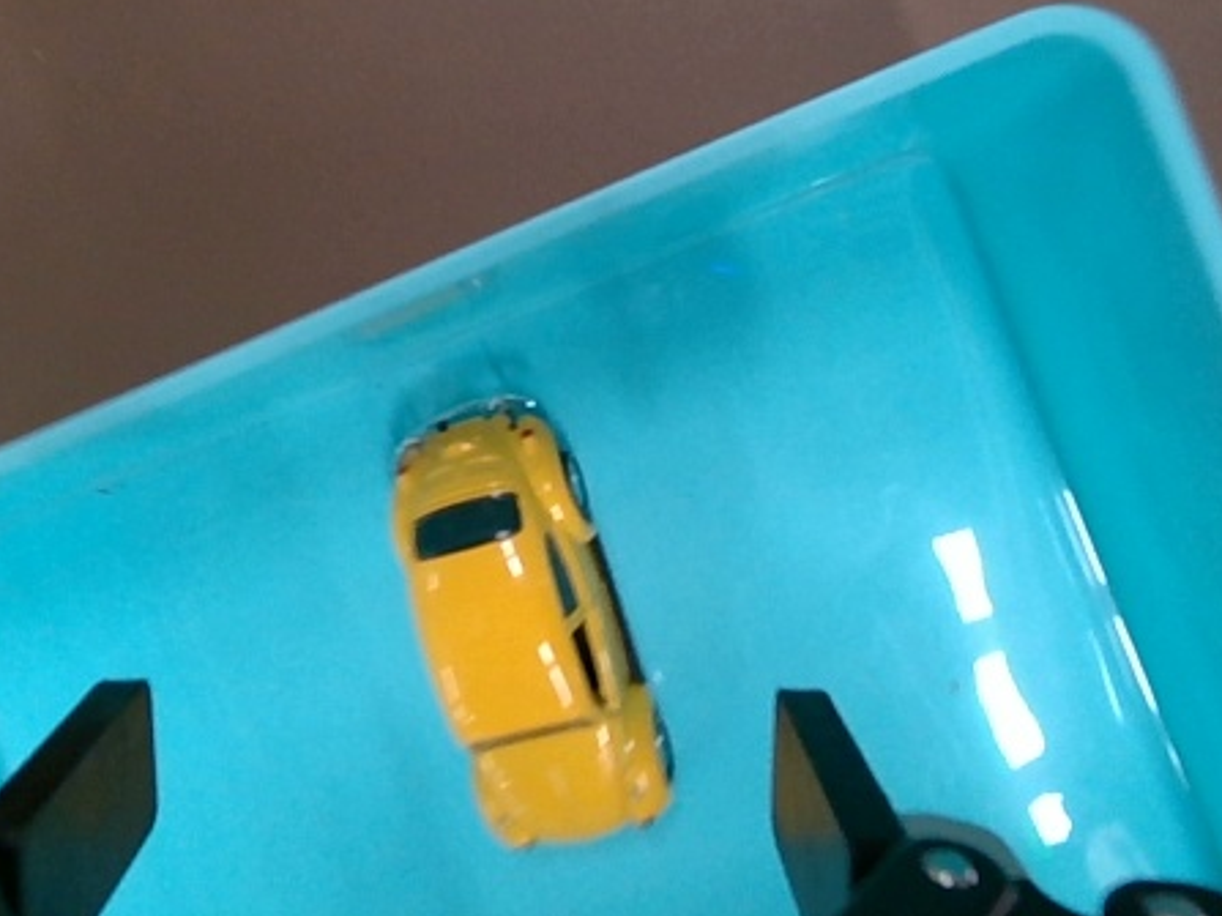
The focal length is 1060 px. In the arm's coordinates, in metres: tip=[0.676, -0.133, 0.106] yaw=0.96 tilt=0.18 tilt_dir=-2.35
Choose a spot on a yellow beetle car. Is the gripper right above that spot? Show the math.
Yellow beetle car: pixel (531, 657)
Going straight down, the gripper lands at: (552, 562)
Gap right in the picture: about -0.005 m
Gap up in the picture: about -0.021 m
Picture right, in the arm's axes = (cos(yaw), sin(yaw)) = (cos(0.96), sin(0.96)) = (0.574, 0.819)
Picture up, in the arm's axes = (-sin(yaw), cos(yaw)) = (-0.819, 0.574)
Move = gap right * picture right + gap up * picture up = -0.005 * (0.574, 0.819) + (-0.021) * (-0.819, 0.574) = (0.014, -0.016) m
New position = tip + move = (0.676, -0.133) + (0.014, -0.016) = (0.690, -0.149) m
Length of the move = sqrt(0.014^2 + (-0.016)^2) = 0.021 m
Lined up (within 0.02 m)? 0.021 >= 0.02, so no
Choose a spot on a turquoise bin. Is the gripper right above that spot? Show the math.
Turquoise bin: pixel (908, 370)
Going straight down, the gripper lands at: (552, 562)
Gap right in the picture: about 0.081 m
Gap up in the picture: about 0.041 m
Picture right, in the arm's axes = (cos(yaw), sin(yaw)) = (cos(0.96), sin(0.96)) = (0.574, 0.819)
Picture up, in the arm's axes = (-sin(yaw), cos(yaw)) = (-0.819, 0.574)
Move = gap right * picture right + gap up * picture up = 0.081 * (0.574, 0.819) + 0.041 * (-0.819, 0.574) = (0.013, 0.090) m
New position = tip + move = (0.676, -0.133) + (0.013, 0.090) = (0.689, -0.043) m
Length of the move = sqrt(0.013^2 + 0.090^2) = 0.091 m
Lined up (within 0.02 m)? 0.091 >= 0.02, so no
